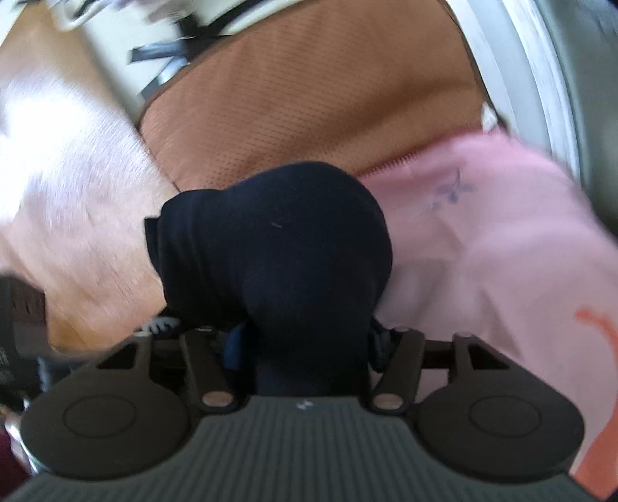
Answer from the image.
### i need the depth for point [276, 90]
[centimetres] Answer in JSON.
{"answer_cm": 22.3}

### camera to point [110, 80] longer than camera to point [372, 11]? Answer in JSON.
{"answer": true}

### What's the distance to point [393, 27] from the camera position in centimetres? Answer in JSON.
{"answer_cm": 19.1}

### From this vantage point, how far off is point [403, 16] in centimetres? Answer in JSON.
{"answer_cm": 18.4}

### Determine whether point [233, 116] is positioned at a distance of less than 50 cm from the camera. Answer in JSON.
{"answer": true}

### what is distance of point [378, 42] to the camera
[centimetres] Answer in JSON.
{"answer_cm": 19.8}

